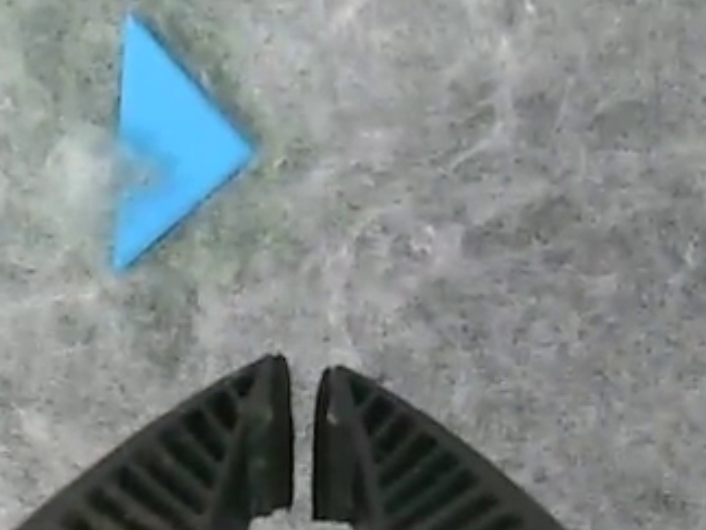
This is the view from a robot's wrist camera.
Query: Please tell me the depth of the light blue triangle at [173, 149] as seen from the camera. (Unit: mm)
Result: 182
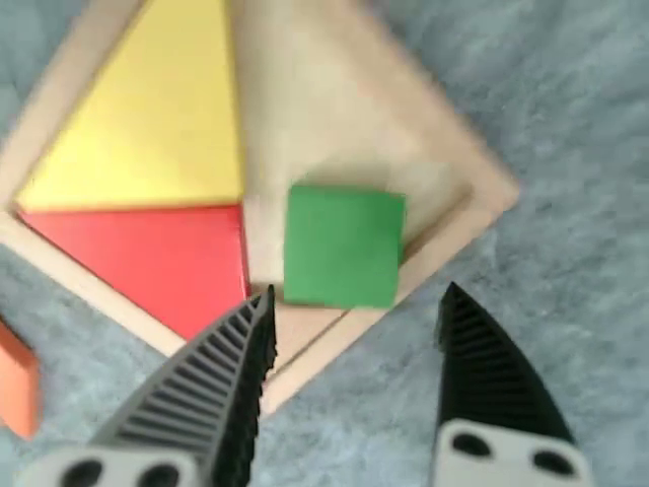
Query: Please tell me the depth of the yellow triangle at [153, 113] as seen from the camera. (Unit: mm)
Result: 124
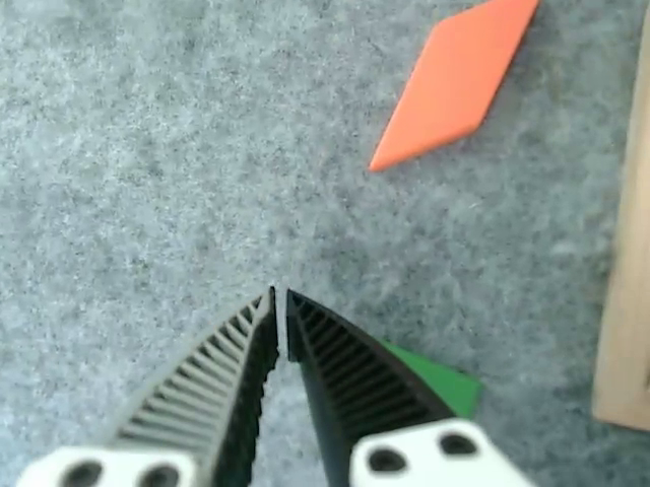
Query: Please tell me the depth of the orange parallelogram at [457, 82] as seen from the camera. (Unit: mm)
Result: 134
